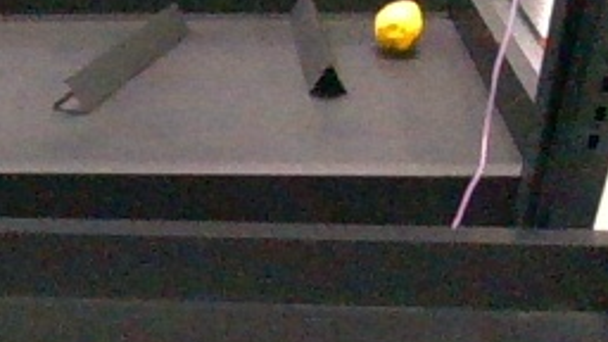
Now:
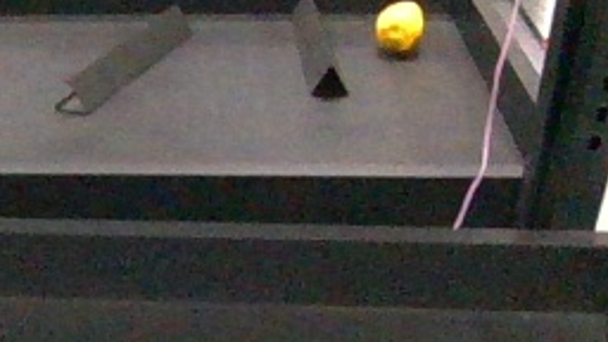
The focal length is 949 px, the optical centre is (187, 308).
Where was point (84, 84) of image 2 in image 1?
[82, 83]
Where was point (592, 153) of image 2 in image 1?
[591, 151]
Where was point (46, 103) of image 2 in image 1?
[44, 102]
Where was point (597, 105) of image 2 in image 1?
[595, 104]
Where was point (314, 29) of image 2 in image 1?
[312, 28]
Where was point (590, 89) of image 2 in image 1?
[588, 87]
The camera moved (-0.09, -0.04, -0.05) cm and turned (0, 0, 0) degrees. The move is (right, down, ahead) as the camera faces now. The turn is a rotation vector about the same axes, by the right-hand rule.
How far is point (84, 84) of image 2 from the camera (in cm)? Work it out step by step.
Same point in image 1: (82, 83)
Lens distortion: small
Corrected for the turn = (82, 83) rotated by (0, 0, 0) degrees = (82, 83)
Disparity in x = 82 - 84 = -2 px, too small to triangulate
Depth by eye ≈ 124.9 cm
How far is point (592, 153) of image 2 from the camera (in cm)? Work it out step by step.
Same point in image 1: (591, 151)
Lens distortion: small
Corrected for the turn = (591, 151) rotated by (0, 0, 0) degrees = (591, 151)
Disparity in y = 151 - 153 = -2 px, too small to triangulate
Depth by eye ≈ 79.5 cm
